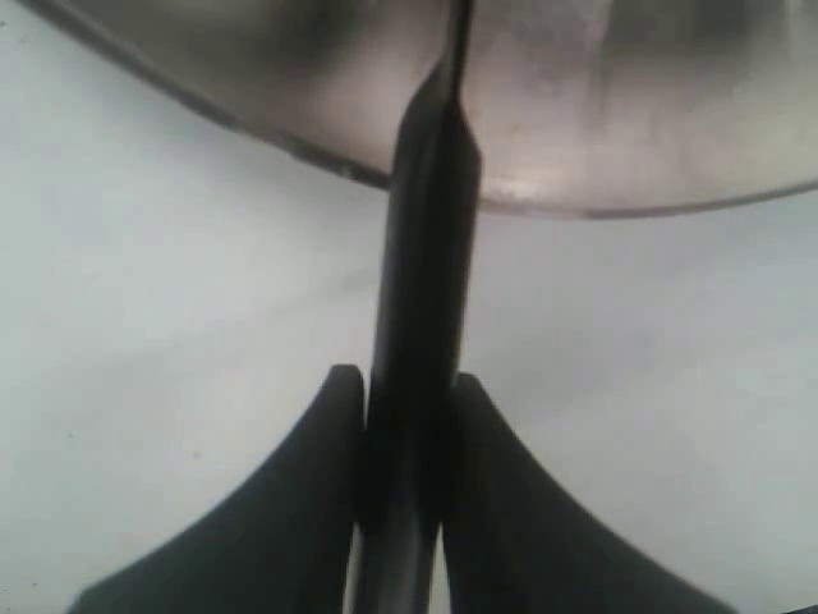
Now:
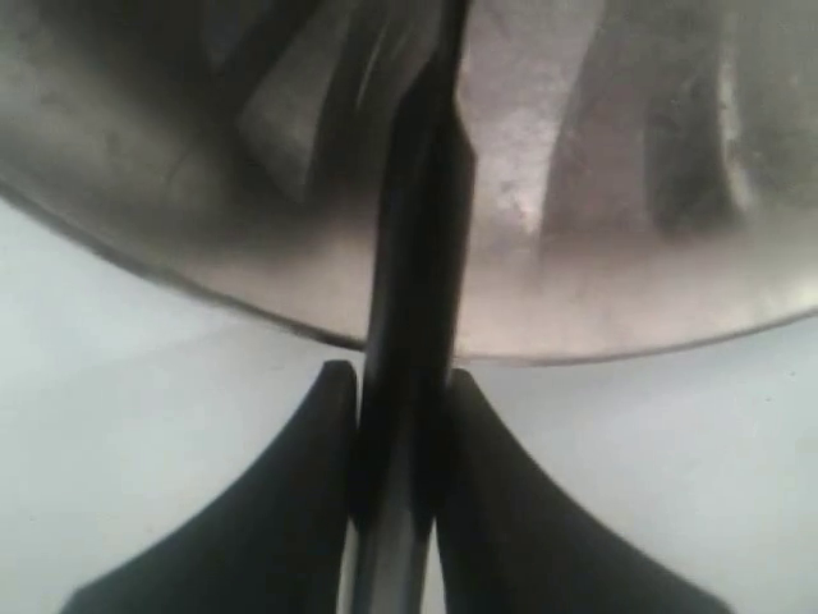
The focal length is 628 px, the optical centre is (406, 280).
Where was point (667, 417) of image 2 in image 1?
[722, 291]
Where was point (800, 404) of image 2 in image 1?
out of view
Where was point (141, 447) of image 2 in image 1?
[138, 331]
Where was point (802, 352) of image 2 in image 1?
out of view
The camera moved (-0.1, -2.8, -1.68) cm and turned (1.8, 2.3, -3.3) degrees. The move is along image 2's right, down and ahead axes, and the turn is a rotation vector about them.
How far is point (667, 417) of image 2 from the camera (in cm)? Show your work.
Match in image 1: (722, 291)
Lens distortion: small
Without the rotation = (722, 291) rotated by (-1.8, -2.3, 3.3) degrees = (690, 327)
Disparity in y = 327 - 417 = -90 px
Pixels from centre = 327 - 280 = 47 px
Depth = (focal length * move down - pixels from centre * move ahead) / disparity = (628 * (-2.8) - 47 * (-1.68)) / (-90) = (-1758.4 - (-78.96)) / (-90) = -1679.44 / (-90) = 18.7 cm
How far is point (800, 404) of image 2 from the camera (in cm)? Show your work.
Match in image 1: out of view, so can't triangulate
Estimated depth ~ 20.2 cm
